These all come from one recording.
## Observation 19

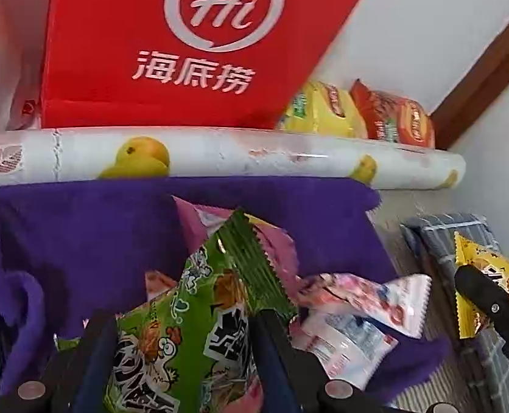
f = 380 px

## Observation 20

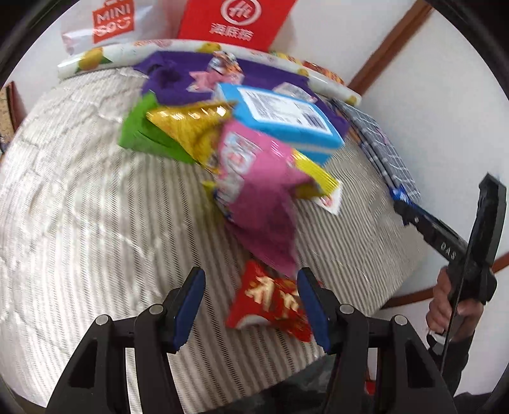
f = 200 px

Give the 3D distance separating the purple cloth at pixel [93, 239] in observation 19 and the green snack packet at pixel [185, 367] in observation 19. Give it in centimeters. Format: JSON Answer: {"value_cm": 16.5}
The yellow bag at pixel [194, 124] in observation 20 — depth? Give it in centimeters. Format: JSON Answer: {"value_cm": 13.2}
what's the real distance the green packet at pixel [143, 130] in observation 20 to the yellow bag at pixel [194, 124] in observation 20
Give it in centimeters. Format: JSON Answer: {"value_cm": 5.0}
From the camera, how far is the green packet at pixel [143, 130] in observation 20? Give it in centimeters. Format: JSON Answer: {"value_cm": 13.7}
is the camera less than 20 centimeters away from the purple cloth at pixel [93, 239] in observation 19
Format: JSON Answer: {"value": false}
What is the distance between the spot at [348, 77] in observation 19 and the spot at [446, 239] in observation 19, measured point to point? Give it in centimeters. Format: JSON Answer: {"value_cm": 26.3}
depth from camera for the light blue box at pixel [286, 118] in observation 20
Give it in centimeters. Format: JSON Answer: {"value_cm": 18.5}
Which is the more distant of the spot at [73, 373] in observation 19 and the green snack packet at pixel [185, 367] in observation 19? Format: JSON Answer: {"value": "green snack packet at pixel [185, 367] in observation 19"}
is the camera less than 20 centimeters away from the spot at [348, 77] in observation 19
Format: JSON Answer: {"value": false}
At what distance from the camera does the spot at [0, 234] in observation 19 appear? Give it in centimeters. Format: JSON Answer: {"value_cm": 18.4}
